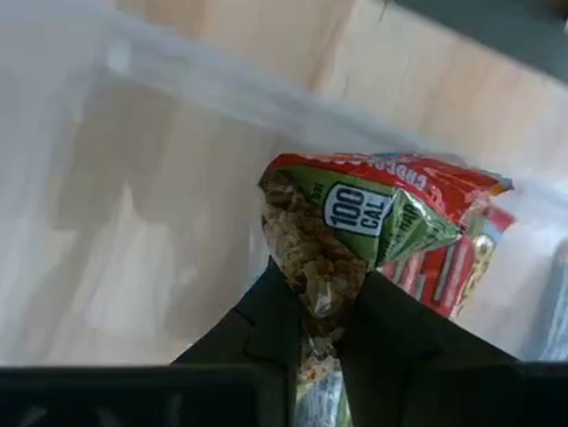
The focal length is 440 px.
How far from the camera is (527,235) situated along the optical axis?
0.199 m

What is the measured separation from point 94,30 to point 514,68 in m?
0.154

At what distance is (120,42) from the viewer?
0.437ft

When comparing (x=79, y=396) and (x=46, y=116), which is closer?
(x=79, y=396)

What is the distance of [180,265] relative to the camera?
0.160m

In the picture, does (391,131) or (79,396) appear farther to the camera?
(391,131)

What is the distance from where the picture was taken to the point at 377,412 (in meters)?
0.073

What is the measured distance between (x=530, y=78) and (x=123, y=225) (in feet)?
0.546

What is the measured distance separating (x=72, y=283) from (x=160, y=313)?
3.2cm

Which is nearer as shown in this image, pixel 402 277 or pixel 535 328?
pixel 402 277

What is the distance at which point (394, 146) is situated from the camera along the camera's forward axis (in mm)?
169

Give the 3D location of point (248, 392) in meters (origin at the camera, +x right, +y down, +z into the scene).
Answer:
(-0.003, 0.014, 0.035)

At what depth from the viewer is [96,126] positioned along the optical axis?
0.455ft

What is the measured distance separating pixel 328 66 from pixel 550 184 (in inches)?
4.60

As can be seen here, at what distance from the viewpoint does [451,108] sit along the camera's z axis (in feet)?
0.558

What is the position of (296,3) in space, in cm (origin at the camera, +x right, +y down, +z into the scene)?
(0.4, -6.9, 14.4)

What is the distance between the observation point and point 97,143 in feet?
0.461
